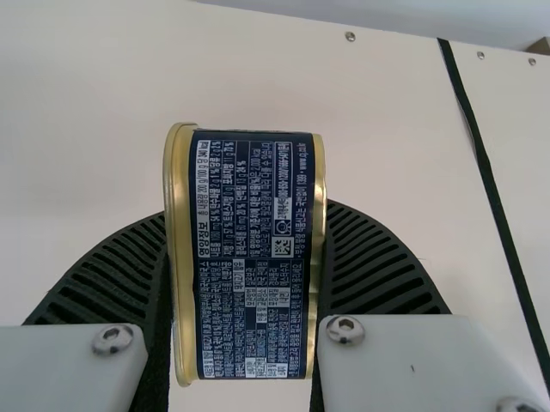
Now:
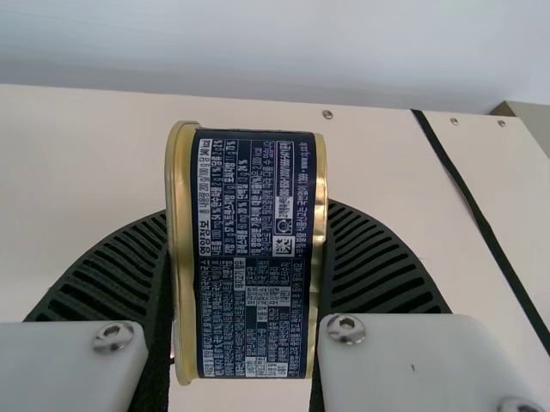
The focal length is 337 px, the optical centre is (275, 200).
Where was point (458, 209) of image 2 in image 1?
[463, 143]
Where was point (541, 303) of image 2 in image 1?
[520, 236]
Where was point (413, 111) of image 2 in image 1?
[440, 40]
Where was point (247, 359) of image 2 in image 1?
moved
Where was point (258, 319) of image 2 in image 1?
moved
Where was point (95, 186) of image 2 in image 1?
[131, 87]
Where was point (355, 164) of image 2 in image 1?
[370, 90]
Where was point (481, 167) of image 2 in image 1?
[497, 106]
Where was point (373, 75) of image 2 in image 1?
out of view
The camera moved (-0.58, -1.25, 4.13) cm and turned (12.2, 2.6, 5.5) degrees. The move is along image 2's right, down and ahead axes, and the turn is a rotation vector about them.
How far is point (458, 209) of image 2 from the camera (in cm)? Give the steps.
In image 1: (463, 143)
Lens distortion: small
Corrected for the turn = (463, 143) rotated by (-12.2, -2.6, -5.5) degrees = (438, 199)
Parallax in x = 438 - 458 = -20 px
Pixels from centre = 438 - 275 = 163 px
Depth = (focal length * move right - pixels from centre * move ahead) / parallax = (337 * (-0.58) - 163 * 4.13) / (-20) = (-195.46 - 673.19) / (-20) = -868.65 / (-20) = 43.4 cm
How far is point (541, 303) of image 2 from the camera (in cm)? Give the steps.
In image 1: (520, 236)
Lens distortion: small
Corrected for the turn = (520, 236) rotated by (-12.2, -2.6, -5.5) degrees = (512, 285)
Parallax in x = 512 - 541 = -29 px
Pixels from centre = 512 - 275 = 237 px
Depth = (focal length * move right - pixels from centre * move ahead) / parallax = (337 * (-0.58) - 237 * 4.13) / (-29) = (-195.46 - 978.81) / (-29) = -1174.27 / (-29) = 40.5 cm
